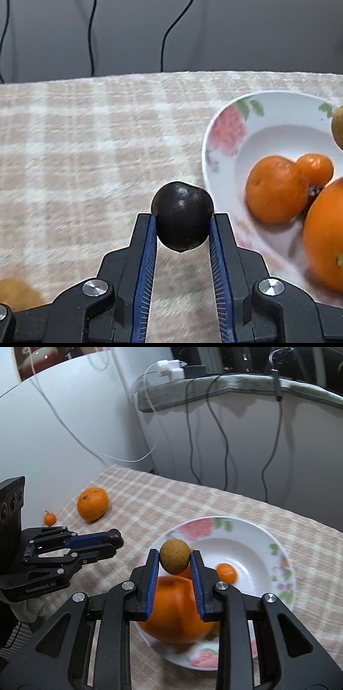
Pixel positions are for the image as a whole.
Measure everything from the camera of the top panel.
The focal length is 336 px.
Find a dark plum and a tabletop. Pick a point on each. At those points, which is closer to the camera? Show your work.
Dark plum: pixel (182, 215), depth ≈ 11.6 cm
Tabletop: pixel (59, 124), depth ≈ 22.9 cm
Comparison: 11.6 < 22.9
Answer: dark plum
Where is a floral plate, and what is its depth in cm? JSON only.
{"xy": [233, 124], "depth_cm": 22.2}
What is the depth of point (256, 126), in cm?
23.6
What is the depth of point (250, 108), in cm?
23.7
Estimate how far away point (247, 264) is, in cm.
9.2
